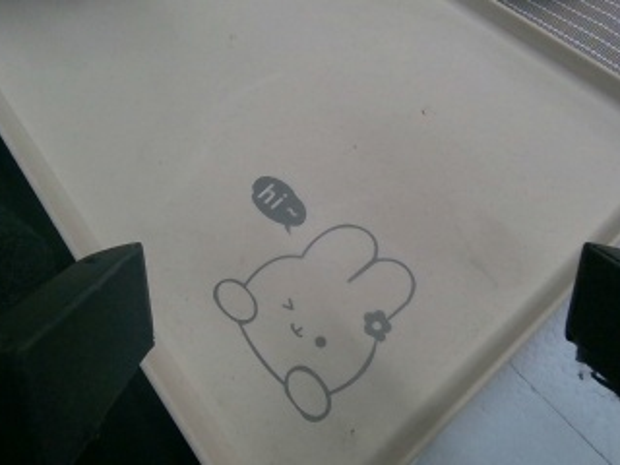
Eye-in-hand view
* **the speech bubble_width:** 1.8 cm
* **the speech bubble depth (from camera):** 19.8 cm
